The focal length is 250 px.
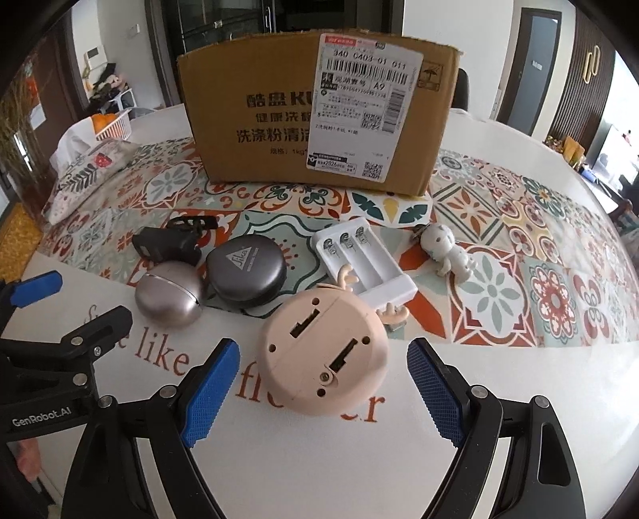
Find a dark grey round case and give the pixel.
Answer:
(248, 272)

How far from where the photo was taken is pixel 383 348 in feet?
0.39

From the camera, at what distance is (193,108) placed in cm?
16.5

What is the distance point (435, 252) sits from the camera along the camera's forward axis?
17.4 cm

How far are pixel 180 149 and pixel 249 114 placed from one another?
0.24 meters

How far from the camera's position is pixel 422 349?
3.98 inches

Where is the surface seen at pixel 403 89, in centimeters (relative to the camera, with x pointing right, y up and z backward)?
(6.1, 13.9, -13.9)

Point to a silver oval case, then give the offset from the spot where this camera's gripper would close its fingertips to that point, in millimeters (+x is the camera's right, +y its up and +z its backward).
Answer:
(168, 296), offset (-106, 22, -14)

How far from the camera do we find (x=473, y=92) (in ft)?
3.02

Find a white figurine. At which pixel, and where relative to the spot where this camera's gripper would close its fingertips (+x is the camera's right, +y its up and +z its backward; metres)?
[449,252], offset (0.095, 0.054, -0.040)

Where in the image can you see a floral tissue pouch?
[86, 174]

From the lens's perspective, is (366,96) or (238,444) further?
(366,96)

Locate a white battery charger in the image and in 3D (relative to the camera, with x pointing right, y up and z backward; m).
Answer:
[368, 264], at (0.033, 0.008, -0.180)

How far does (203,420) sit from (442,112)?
0.792 feet

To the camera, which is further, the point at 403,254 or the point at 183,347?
the point at 403,254

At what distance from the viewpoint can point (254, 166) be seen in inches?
8.70

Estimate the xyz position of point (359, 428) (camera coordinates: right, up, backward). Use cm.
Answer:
(2.2, -9.1, -12.5)

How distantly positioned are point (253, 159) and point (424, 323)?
208 mm

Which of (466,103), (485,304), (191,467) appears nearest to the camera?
(191,467)

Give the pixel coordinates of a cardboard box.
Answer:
(316,120)

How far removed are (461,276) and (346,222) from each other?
3.91 inches

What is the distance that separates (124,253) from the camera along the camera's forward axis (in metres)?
0.20

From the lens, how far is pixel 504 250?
0.20 metres
